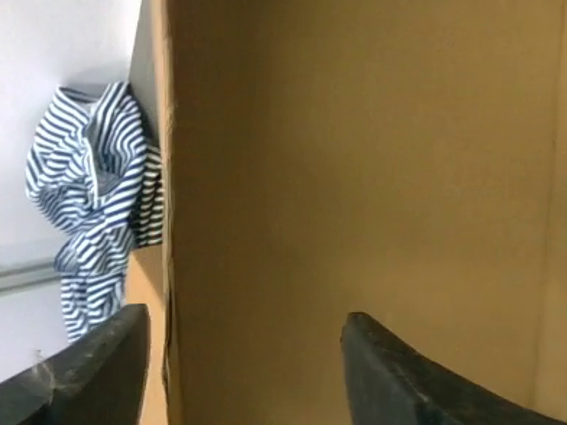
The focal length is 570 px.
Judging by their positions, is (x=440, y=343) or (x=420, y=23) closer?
(x=420, y=23)

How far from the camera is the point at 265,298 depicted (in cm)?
20.4

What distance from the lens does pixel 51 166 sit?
0.586 m

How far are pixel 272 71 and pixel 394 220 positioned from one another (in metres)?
0.077

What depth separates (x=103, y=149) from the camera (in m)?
0.591

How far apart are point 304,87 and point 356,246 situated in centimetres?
6.3

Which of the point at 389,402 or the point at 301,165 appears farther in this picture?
the point at 301,165

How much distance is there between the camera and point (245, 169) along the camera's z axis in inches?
7.71

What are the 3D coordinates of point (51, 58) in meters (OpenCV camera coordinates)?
(-0.245, -0.163, 0.592)

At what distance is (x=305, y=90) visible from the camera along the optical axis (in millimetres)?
202

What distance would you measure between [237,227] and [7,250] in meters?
0.650

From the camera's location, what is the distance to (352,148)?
0.214 meters

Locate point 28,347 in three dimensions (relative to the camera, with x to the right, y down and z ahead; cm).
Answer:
(-33.1, 17.5, 70.4)

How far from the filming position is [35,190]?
61.3 cm

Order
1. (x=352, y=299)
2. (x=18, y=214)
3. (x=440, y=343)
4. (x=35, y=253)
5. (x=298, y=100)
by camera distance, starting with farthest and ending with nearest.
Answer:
(x=35, y=253) → (x=18, y=214) → (x=440, y=343) → (x=352, y=299) → (x=298, y=100)

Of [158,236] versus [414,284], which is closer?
[414,284]

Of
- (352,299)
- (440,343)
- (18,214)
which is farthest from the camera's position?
(18,214)

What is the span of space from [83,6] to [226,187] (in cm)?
46.8

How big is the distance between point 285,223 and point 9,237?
63.4 cm

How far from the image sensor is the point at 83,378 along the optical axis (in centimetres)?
9.2

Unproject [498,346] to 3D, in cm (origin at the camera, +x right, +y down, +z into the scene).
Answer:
(10.4, 6.5, 27.6)

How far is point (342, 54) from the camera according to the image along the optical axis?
0.207 metres

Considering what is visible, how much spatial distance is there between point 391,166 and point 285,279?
0.061 metres
